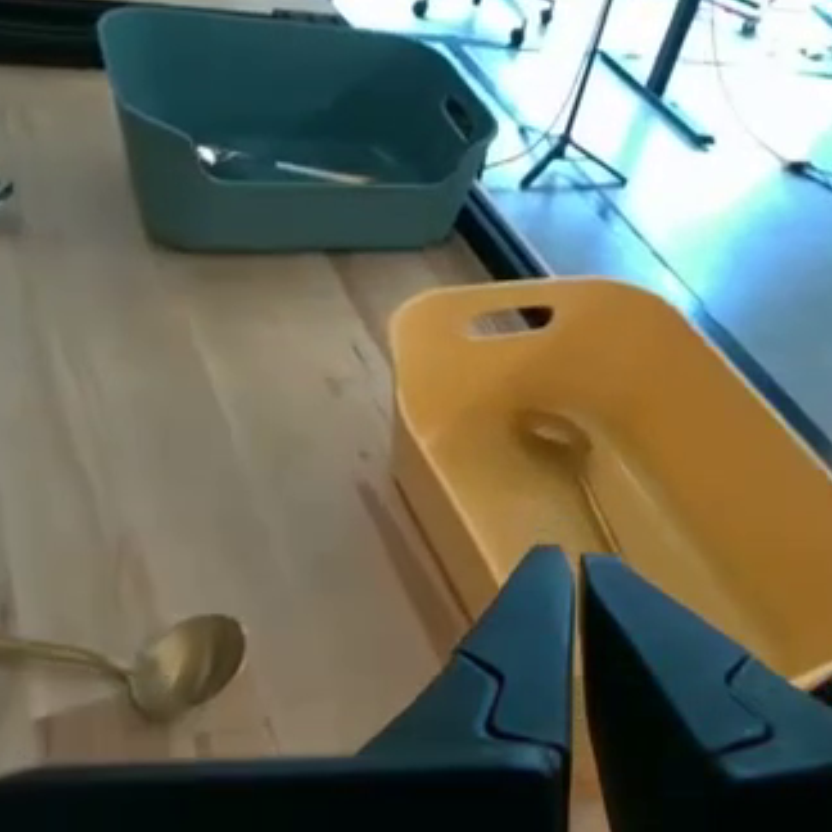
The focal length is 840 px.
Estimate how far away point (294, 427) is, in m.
0.384
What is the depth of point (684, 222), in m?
2.585
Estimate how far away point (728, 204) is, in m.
2.751
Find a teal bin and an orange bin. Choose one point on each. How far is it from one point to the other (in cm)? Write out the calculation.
Teal bin: pixel (294, 119), depth ≈ 54.5 cm
Orange bin: pixel (627, 478), depth ≈ 40.8 cm
Difference in the image plane ≈ 30.5 cm
Depth difference = 54.5 - 40.8 = 13.7 cm
Total distance = sqrt(difference in the image plane^2 + depth difference^2) = sqrt(30.5^2 + 13.7^2) = 33.4 cm
